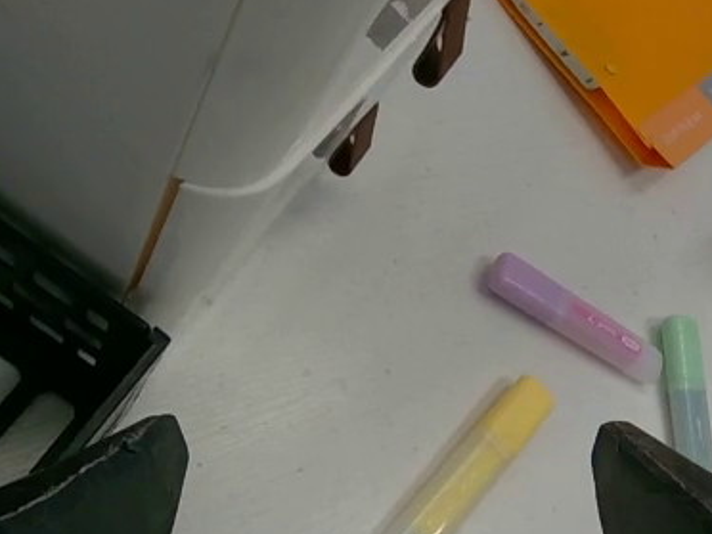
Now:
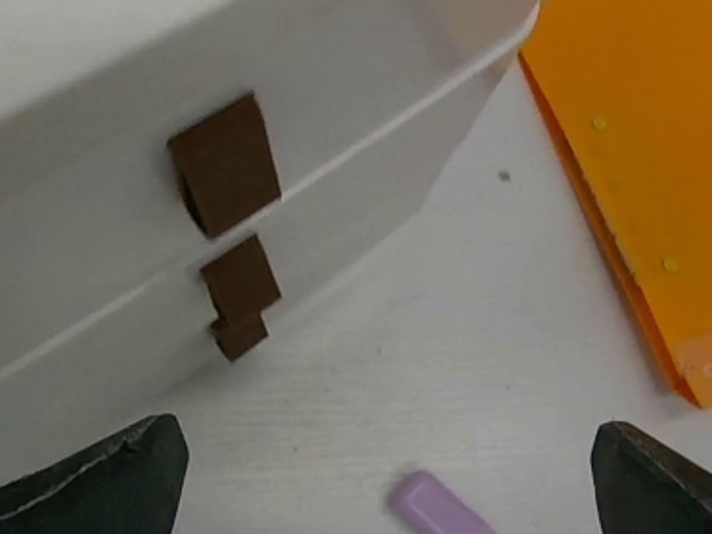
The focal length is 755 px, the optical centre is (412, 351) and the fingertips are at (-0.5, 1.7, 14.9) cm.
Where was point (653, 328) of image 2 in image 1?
[616, 117]
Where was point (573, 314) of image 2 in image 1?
[552, 123]
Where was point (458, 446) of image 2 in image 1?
[512, 236]
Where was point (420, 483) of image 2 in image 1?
[506, 263]
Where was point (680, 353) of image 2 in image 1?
[644, 129]
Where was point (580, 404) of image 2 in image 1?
[582, 191]
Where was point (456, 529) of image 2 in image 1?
[545, 294]
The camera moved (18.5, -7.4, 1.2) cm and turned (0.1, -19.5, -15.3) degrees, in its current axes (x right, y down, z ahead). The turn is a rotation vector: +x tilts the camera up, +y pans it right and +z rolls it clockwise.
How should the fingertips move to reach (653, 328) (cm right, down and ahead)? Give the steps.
Same point in image 1: (616, 117)
Lens distortion: small
Without the rotation = (616, 117) rotated by (-0.1, 19.5, 15.3) degrees = (1001, 187)
Shift in x = 1001 - 653 = 348 px
Pixels from centre = 1001 - 412 = 589 px
Depth = (focal length * move right - pixels from centre * move ahead) / shift = (755 * 18.5 - 589 * 1.2) / 348 = (13967.5 - 706.8) / 348 = 13260.7 / 348 = 38.1 cm
Right of the camera = (x - centre x) * depth / focal length = (653 - 412) * 38.1 / 755 = 12.2 cm
Down from the camera = (y - centre y) * depth / focal length = (328 - 351) * 38.1 / 755 = -1.2 cm
Offset = (right, down, depth) - fingertips = (12.2, -1.2, 38.1) - (-0.5, 1.7, 14.9) = (12.7, -2.9, 23.2) cm
Between the fingers? no
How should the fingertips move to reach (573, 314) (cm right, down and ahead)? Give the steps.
Same point in image 1: (552, 123)
Lens distortion: small
Without the rotation = (552, 123) rotated by (-0.1, 19.5, 15.3) degrees = (913, 180)
Shift in x = 913 - 573 = 340 px
Pixels from centre = 913 - 412 = 501 px
Depth = (focal length * move right - pixels from centre * move ahead) / shift = (755 * 18.5 - 501 * 1.2) / 340 = (13967.5 - 601.2) / 340 = 13366.3 / 340 = 39.3 cm
Right of the camera = (x - centre x) * depth / focal length = (573 - 412) * 39.3 / 755 = 8.4 cm
Down from the camera = (y - centre y) * depth / focal length = (314 - 351) * 39.3 / 755 = -1.9 cm
Offset = (right, down, depth) - fingertips = (8.4, -1.9, 39.3) - (-0.5, 1.7, 14.9) = (8.9, -3.6, 24.4) cm
Between the fingers? no
